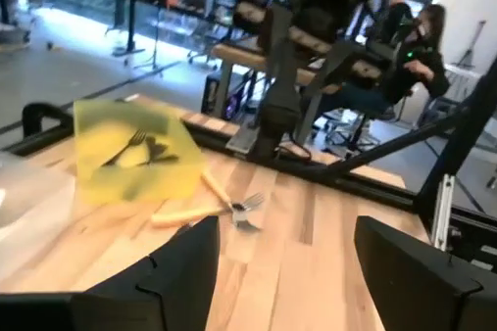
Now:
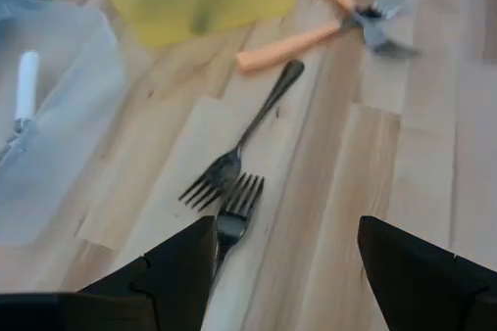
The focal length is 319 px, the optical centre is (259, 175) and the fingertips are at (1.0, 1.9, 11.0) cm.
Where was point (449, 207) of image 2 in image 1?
[269, 317]
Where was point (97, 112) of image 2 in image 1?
[42, 234]
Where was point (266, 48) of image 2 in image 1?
[171, 215]
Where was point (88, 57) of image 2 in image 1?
[55, 198]
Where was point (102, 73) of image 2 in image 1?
[57, 210]
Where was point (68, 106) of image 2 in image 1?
[19, 228]
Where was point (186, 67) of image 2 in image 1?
[114, 218]
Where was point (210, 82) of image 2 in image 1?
[128, 230]
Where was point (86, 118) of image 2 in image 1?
[34, 236]
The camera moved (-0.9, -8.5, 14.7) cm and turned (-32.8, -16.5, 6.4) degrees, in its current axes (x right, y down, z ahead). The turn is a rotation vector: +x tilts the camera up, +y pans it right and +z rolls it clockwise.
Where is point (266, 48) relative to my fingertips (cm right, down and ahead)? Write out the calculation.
In image 1: (171, 215)
Lens distortion: small, but the point shifts too little to triangulate reliably
Depth by eye ≈ 30.1 cm
Right of the camera = (x - centre x) * depth / focal length = (266 - 259) * 30.1 / 319 = 0.7 cm
Down from the camera = (y - centre y) * depth / focal length = (48 - 175) * 30.1 / 319 = -12.0 cm
From the fingertips = (right, down, depth) - fingertips = (0.7, -12.0, 30.1) - (1.0, 1.9, 11.0) = (-0.3, -13.9, 19.1) cm
Would closing now pinch that exact spot? no
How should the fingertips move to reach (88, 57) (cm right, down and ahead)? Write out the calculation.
In image 1: (55, 198)
Lens distortion: small
With the camera's turn undone = (55, 198) rotated by (32.8, 16.5, -6.4) degrees = (148, 29)
Shift in x = 148 - 88 = 60 px
Pixels from centre = 148 - 259 = -111 px
Depth = (focal length * move right - pixels from centre * move ahead) / shift = (319 * (-0.9) - (-111) * 14.7) / 60 = (-287.1 - (-1631.7)) / 60 = 1344.6 / 60 = 22.4 cm
Right of the camera ≈ -12.2 cm
Down from the camera ≈ -8.4 cm
From the fingertips = (right, down, depth) - fingertips = (-12.2, -8.4, 22.4) - (1.0, 1.9, 11.0) = (-13.2, -10.3, 11.4) cm
Would closing now pinch that exact spot? no
